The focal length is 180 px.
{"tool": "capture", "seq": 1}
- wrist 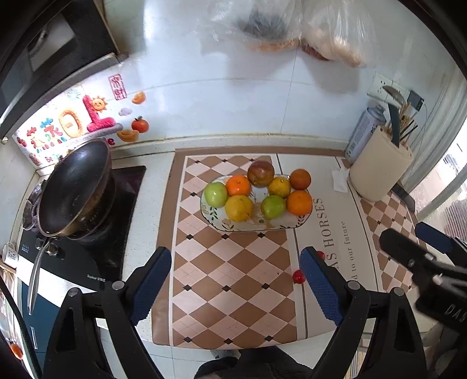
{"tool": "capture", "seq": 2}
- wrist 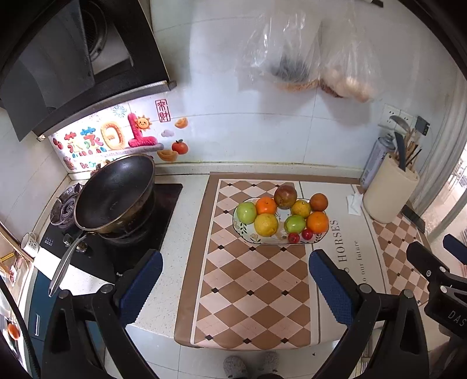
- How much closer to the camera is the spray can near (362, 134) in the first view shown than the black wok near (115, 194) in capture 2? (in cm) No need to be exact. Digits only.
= 8
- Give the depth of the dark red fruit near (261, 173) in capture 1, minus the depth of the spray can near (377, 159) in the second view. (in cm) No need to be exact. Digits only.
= -7
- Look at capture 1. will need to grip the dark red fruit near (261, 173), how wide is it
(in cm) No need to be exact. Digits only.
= 7
